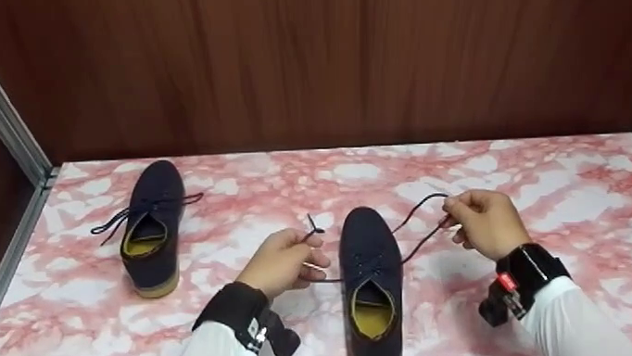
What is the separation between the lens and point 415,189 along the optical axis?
868 mm

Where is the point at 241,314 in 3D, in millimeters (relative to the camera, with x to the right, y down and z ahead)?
(-81, 147, 537)

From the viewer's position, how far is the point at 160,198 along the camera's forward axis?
30.82 inches

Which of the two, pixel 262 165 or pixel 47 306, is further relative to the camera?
pixel 262 165

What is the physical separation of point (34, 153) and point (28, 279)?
0.264m

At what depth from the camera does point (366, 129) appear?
93.9 cm

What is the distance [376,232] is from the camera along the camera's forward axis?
0.759 meters

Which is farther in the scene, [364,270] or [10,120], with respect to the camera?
[10,120]

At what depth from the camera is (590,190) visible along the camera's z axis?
852mm

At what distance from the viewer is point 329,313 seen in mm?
726

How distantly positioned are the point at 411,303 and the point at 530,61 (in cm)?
45.7

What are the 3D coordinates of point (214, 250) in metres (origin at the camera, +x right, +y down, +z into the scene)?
(-0.166, 0.116, 0.803)

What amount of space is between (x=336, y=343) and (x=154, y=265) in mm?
288

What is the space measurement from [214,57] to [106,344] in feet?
1.536

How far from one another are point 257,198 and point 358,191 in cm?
18.1

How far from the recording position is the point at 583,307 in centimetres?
49.8

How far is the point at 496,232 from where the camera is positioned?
58.6cm

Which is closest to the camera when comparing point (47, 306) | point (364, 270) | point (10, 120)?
point (364, 270)

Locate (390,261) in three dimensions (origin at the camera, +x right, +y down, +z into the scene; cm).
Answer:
(10.6, 11.6, 70.1)

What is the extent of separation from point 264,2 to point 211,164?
13.16 inches

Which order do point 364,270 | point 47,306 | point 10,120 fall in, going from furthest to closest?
point 10,120 → point 47,306 → point 364,270

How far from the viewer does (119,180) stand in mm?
920
